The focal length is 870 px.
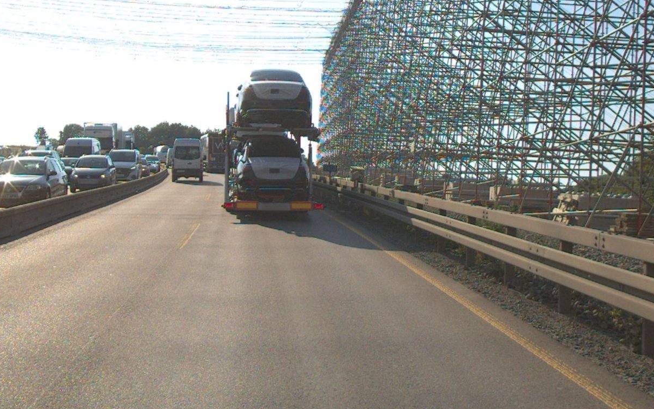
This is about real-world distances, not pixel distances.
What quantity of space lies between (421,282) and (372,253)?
11.0ft

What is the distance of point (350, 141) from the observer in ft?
248

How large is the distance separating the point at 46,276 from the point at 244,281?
8.38 feet

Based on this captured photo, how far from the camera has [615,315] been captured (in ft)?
28.9

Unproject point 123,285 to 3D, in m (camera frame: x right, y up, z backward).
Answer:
(-2.49, -0.94, -10.61)

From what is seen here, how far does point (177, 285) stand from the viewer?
34.6 feet

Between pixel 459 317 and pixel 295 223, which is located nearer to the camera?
pixel 459 317

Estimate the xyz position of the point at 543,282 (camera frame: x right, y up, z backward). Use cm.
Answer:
(261, -89, -1078)

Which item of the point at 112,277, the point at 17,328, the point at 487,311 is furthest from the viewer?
the point at 112,277

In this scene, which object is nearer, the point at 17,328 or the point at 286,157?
the point at 17,328

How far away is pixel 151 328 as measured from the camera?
7.89 meters

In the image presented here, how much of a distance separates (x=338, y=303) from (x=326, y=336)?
1.82 meters

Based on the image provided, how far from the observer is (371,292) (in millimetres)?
10352

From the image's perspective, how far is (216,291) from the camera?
33.6ft

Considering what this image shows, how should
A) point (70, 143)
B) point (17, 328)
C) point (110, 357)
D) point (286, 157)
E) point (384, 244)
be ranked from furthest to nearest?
point (70, 143) → point (286, 157) → point (384, 244) → point (17, 328) → point (110, 357)

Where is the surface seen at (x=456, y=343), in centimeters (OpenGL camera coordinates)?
(109, -112, -753)

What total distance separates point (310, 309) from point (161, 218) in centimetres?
1342

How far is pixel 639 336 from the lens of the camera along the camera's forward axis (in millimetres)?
7587

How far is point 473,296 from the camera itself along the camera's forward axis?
398 inches

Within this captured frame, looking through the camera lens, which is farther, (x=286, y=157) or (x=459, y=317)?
(x=286, y=157)

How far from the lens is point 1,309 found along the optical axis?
8.68m

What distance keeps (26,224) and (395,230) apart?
7901 millimetres

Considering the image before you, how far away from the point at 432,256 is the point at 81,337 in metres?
7.94
